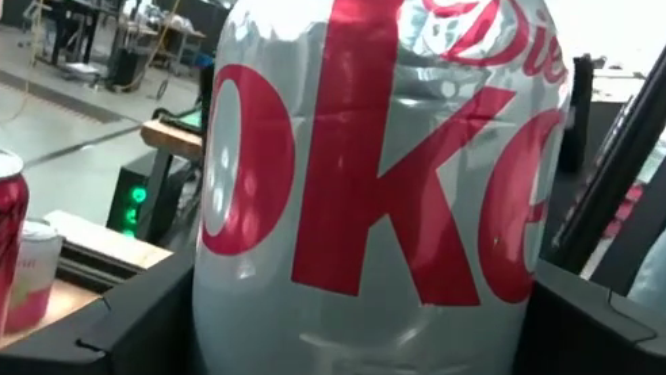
Question: Find the distance between the spot at pixel (29, 303) and the camera. Report lengths in meters. Number only.
Answer: 0.482

Question: What depth would a depth sensor at the camera report for the spot at pixel (452, 274), in meters? Number only.
Answer: 0.071

Question: I'd like the distance from the camera to the spot at pixel (394, 339). Report lengths in meters. Number only.
Answer: 0.069

Question: What's the z-distance of the spot at pixel (67, 145) from the camera, in meters? Number only.
Answer: 3.167

Question: i need the depth for the spot at pixel (122, 62)
Report lengths in meters. Number only.
Answer: 4.827

Question: Tell which is farther away: the spot at pixel (439, 35) or the spot at pixel (184, 11).
Answer: spot at pixel (184, 11)

